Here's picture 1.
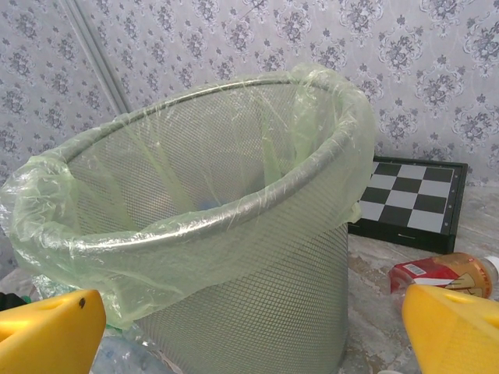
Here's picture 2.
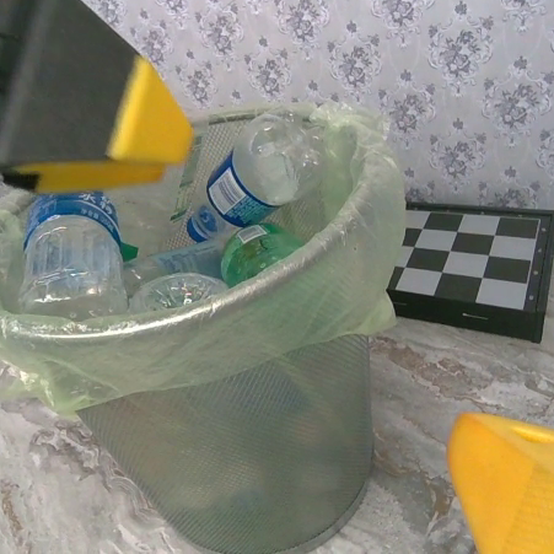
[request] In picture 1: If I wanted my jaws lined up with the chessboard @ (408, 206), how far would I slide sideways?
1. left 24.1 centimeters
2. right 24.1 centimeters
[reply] 2
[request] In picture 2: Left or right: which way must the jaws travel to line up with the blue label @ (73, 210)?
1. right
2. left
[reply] 2
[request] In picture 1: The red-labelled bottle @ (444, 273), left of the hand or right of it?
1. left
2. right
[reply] 2
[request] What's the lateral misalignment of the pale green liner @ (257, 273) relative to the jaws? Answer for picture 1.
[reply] right 0.4 centimeters
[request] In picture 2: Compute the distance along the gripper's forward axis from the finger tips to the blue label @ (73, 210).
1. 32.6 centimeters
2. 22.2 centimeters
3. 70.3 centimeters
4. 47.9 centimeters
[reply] 2
